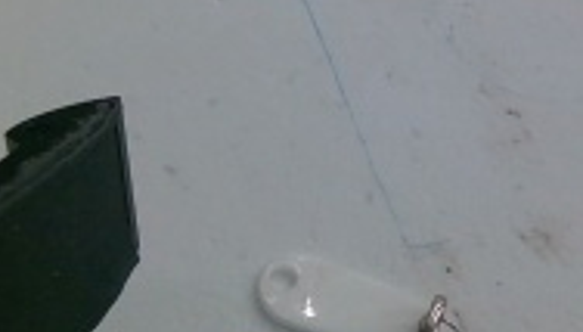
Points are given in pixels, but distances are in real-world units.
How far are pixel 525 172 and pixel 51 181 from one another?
18.0cm

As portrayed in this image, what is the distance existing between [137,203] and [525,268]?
0.113 meters

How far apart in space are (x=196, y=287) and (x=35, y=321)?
0.367ft

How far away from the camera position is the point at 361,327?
7.02 inches

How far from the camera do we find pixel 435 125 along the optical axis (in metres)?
0.231

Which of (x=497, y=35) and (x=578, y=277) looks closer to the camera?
(x=578, y=277)

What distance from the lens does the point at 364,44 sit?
257 mm

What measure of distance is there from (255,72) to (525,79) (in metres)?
0.105

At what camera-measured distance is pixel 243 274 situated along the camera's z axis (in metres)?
0.187

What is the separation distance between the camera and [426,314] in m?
0.179

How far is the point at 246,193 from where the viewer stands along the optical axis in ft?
0.672

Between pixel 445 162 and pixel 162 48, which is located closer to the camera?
pixel 445 162

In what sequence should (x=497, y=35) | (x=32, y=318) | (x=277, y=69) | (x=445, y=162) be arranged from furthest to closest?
(x=497, y=35)
(x=277, y=69)
(x=445, y=162)
(x=32, y=318)

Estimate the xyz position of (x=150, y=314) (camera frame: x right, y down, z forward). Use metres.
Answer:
(-0.034, 0.036, 0.178)

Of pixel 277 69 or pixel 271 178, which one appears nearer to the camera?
pixel 271 178

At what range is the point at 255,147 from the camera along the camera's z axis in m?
0.217

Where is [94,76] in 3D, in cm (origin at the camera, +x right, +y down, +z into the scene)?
(-6.4, -3.0, 23.0)

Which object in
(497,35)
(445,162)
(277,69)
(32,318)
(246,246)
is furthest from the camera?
(497,35)

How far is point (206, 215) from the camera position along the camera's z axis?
198mm

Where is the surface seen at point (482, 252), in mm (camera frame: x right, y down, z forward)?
(57, 26, 199)

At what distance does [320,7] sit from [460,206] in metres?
0.105

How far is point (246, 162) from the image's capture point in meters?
0.212

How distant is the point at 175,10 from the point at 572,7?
176mm
